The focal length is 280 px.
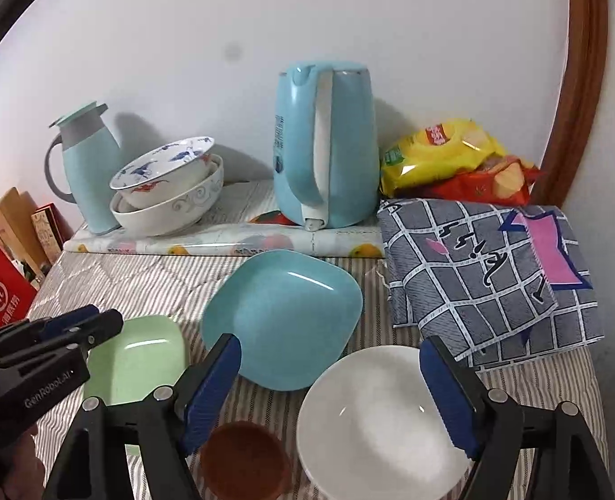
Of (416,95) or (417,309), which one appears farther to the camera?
(416,95)

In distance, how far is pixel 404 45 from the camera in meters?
0.304

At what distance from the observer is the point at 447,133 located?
32.7 centimetres

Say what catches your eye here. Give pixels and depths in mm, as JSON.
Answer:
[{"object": "brown bowl", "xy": [244, 463], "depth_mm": 171}, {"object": "white bowl", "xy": [378, 431], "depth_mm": 178}]

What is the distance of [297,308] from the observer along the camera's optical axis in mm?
278

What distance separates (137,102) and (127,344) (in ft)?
1.388

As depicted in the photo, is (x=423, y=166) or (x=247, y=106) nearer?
(x=423, y=166)

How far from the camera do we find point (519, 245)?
0.235m

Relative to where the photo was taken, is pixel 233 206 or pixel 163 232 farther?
pixel 233 206

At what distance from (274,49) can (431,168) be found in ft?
0.951

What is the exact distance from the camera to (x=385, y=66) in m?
0.334

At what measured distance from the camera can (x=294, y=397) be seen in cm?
21.7

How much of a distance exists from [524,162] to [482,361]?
10.31 inches

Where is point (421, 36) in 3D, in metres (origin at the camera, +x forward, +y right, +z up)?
(0.288, 0.155, 0.318)

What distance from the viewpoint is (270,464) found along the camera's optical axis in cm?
16.5

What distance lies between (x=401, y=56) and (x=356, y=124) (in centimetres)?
17.4

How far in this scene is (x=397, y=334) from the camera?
9.87 inches

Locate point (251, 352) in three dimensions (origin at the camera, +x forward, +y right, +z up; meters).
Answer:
(0.251, -0.055, -0.098)
